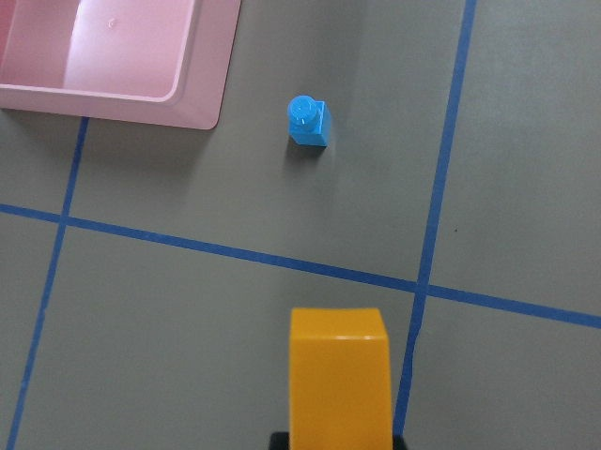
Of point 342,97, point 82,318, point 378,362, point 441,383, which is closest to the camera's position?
point 378,362

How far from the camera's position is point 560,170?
1.238 ft

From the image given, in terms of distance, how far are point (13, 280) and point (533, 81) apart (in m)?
0.578

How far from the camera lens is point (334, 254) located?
0.412 m

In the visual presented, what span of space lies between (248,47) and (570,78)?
31.0cm

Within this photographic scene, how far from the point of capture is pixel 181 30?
479mm

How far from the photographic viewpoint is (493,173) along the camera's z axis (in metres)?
0.389

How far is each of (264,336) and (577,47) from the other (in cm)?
38.9

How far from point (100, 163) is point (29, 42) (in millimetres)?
192

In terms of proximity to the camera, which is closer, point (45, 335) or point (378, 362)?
point (378, 362)

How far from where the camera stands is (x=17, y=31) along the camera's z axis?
532 millimetres

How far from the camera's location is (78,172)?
48.9cm

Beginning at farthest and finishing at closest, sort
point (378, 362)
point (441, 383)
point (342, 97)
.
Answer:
point (342, 97), point (441, 383), point (378, 362)

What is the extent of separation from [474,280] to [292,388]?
0.965 feet

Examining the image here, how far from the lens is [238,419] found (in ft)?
1.356

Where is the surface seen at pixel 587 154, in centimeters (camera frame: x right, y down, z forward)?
(24.7, -6.0, 37.4)

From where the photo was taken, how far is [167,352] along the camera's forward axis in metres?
0.438

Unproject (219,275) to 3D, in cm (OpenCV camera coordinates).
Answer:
(-8.3, 5.2, 43.6)

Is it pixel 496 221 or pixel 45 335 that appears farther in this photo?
pixel 45 335

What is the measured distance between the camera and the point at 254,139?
44.5 cm

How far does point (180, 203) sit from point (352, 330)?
0.354 m

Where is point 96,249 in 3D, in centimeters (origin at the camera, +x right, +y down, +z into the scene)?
(-22.3, 2.9, 47.1)

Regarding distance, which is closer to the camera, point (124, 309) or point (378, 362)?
point (378, 362)
